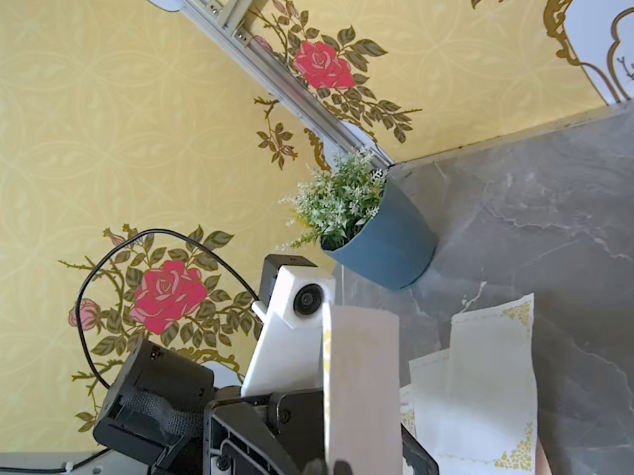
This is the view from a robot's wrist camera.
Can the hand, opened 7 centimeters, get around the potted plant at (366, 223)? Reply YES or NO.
NO.
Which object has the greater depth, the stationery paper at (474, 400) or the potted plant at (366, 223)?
The potted plant.
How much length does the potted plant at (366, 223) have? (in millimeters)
190 millimeters.
